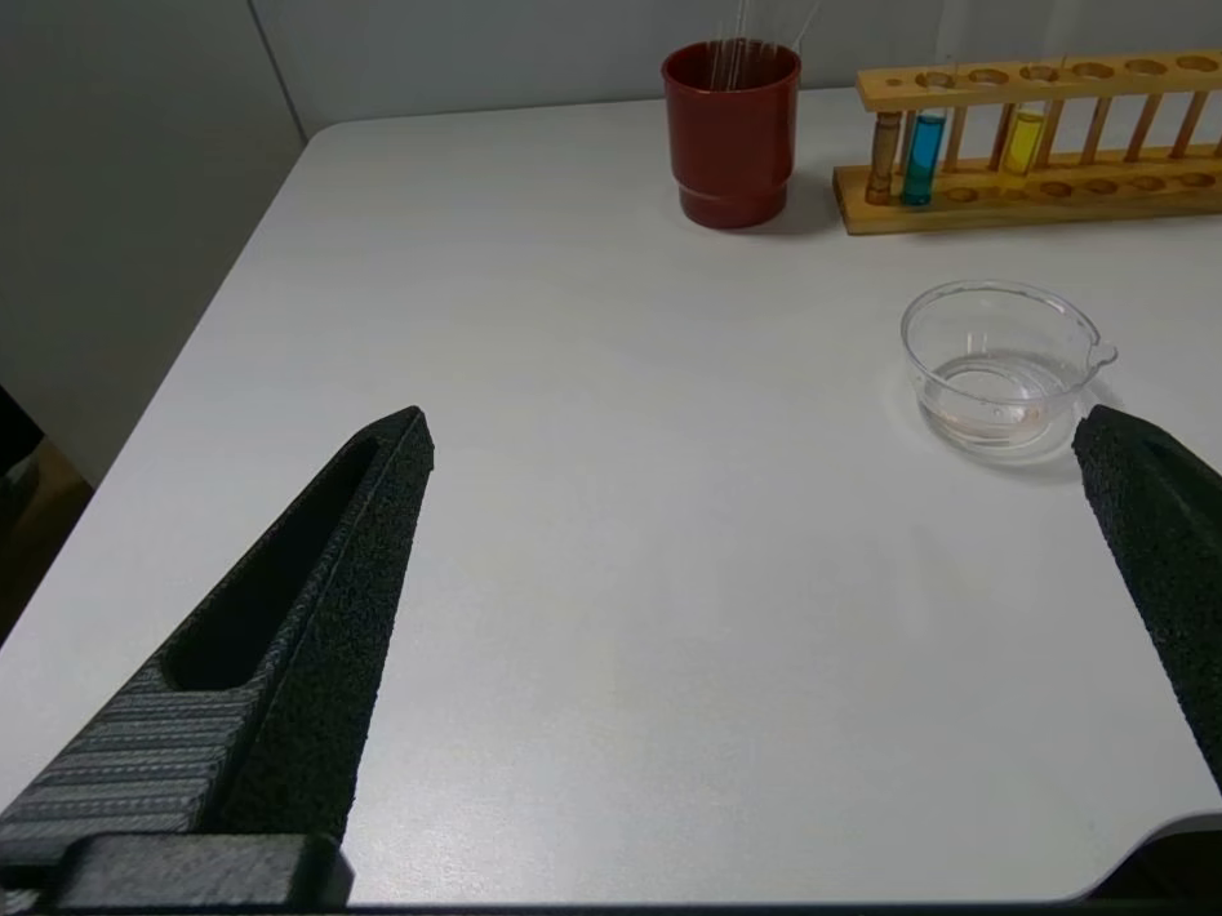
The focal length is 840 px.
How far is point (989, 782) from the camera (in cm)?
27.7
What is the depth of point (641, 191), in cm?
54.4
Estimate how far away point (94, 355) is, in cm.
87.6
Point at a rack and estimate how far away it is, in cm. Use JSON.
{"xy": [885, 186], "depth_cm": 49.5}
